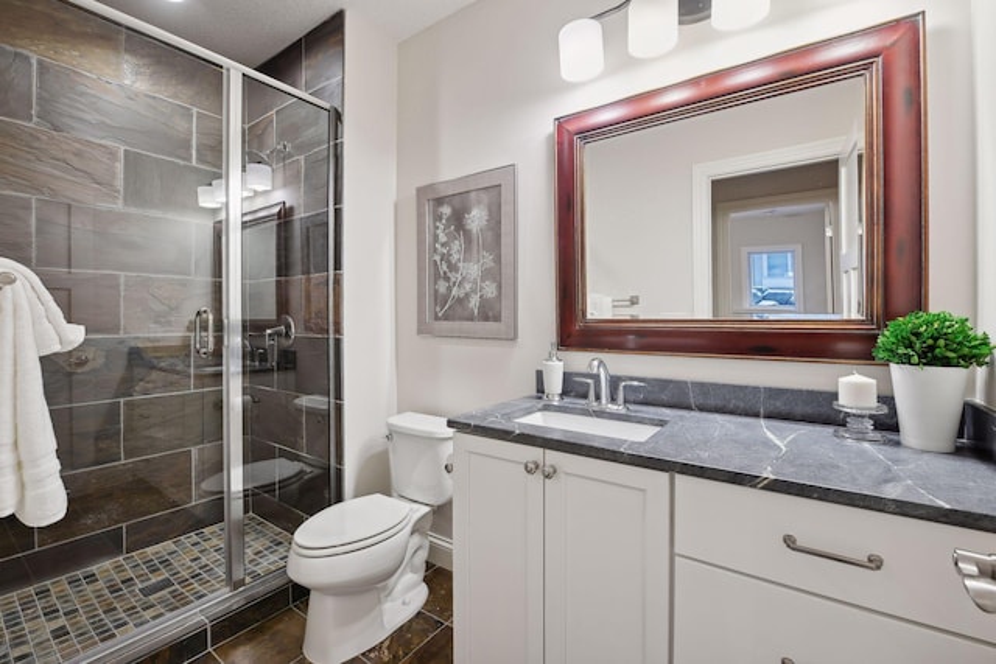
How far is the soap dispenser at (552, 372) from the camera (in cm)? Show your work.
Opposite edges: (552, 343), (552, 401)
Real span ~ 21.0 cm
Span in pixels = 401 - 343 = 58 px
Focal length ~ 450 px
Distance = focal length * real span / span in pixels = 450 * 21.0 / 58 = 162.9 cm
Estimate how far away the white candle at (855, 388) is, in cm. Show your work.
Opposite edges: (837, 390), (877, 390)
Real span ~ 9.6 cm
Span in pixels = 877 - 837 = 40 px
Distance = focal length * real span / span in pixels = 450 * 9.6 / 40 = 108.0 cm
